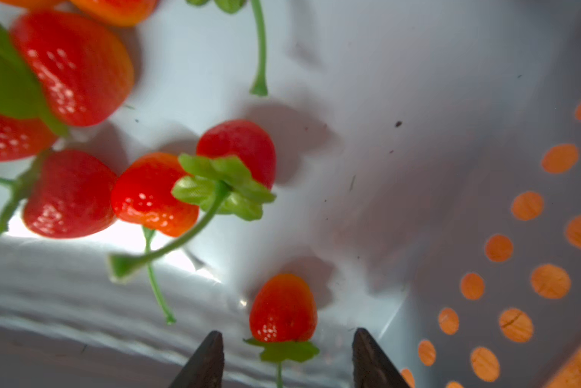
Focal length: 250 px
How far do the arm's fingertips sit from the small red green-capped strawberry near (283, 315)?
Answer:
The small red green-capped strawberry near (283, 315) is located 1.2 centimeters from the end effector's fingertips.
